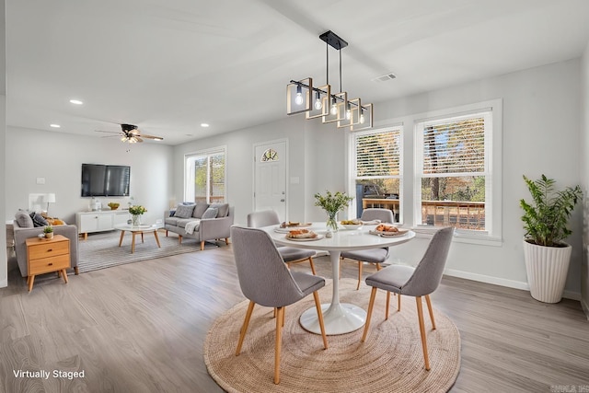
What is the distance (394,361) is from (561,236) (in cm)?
234

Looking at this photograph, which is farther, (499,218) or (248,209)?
(248,209)

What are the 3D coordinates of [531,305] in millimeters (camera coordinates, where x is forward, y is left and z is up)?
(2789, -2305, -1056)

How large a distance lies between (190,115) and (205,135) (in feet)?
6.24

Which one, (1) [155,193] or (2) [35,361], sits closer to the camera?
(2) [35,361]

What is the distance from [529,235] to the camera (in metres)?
3.14

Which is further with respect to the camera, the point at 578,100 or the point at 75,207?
the point at 75,207

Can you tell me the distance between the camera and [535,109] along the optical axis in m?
3.14

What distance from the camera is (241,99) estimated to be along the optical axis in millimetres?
4273

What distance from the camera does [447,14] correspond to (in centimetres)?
218

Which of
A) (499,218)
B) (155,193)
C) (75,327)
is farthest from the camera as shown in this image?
(155,193)

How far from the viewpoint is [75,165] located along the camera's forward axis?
22.5 feet

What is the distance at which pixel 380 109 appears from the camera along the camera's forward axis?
4.38 m

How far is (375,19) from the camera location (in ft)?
7.37

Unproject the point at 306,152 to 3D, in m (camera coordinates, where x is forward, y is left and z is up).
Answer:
(5.02, -0.20, 0.77)

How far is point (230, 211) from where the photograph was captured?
6.19 meters

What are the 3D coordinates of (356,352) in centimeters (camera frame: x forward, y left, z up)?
(198, -43, -108)

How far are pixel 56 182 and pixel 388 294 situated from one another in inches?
300

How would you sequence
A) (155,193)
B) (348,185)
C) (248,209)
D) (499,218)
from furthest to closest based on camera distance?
1. (155,193)
2. (248,209)
3. (348,185)
4. (499,218)

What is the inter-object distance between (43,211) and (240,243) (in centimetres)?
687

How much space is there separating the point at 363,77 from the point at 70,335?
377cm

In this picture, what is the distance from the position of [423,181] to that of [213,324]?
10.6 feet

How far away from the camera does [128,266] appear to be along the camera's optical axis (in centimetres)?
424
